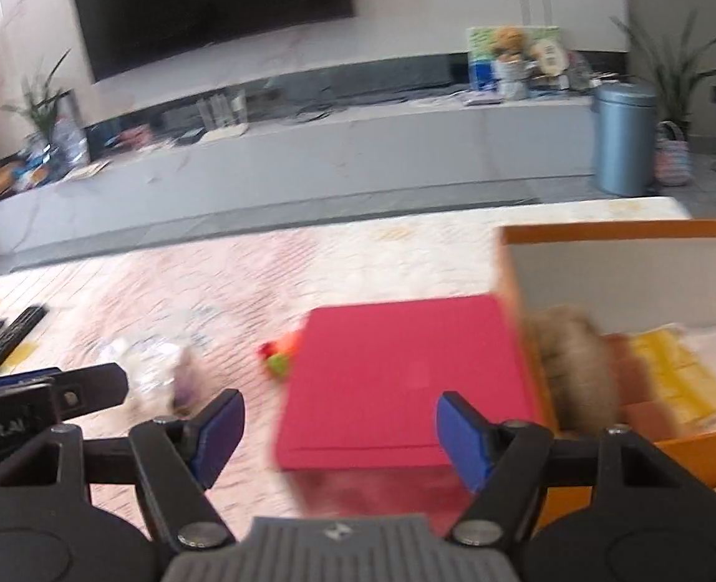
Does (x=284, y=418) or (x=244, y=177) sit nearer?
(x=284, y=418)

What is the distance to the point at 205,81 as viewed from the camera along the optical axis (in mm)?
1754

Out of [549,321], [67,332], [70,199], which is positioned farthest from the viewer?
[70,199]

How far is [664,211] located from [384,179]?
1259 mm

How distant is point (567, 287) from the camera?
1.146ft

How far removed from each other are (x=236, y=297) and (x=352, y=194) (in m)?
1.305

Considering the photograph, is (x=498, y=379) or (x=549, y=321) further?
(x=549, y=321)

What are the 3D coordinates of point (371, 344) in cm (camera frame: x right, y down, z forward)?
(0.7, 2.9, 25.2)

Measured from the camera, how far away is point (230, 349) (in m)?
0.448

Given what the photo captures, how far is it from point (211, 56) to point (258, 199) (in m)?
0.650

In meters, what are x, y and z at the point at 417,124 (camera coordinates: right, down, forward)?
(0.216, -0.598, 1.602)

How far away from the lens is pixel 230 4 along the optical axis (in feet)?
4.888

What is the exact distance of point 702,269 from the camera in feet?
1.045

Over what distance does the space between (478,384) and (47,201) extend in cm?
228.4

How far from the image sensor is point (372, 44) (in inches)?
64.95

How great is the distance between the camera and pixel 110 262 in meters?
0.671

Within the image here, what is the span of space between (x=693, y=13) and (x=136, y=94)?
246.3 cm

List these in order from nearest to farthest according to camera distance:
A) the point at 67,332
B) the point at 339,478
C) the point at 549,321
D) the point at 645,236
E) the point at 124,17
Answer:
the point at 339,478
the point at 549,321
the point at 645,236
the point at 67,332
the point at 124,17

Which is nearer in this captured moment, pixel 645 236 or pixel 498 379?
pixel 498 379

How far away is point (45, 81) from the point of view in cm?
169.3

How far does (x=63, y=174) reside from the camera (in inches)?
72.63

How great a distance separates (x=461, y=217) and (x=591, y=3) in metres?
1.560

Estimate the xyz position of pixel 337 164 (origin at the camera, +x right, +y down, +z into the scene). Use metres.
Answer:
(-0.075, -0.471, 1.709)
